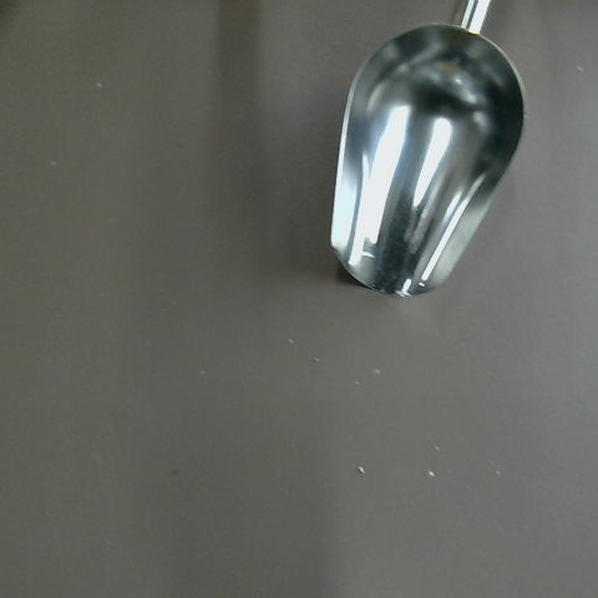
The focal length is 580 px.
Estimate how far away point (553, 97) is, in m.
0.360
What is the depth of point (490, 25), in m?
0.367
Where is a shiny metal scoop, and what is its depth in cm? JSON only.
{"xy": [432, 123], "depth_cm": 33.4}
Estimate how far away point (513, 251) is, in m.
0.347
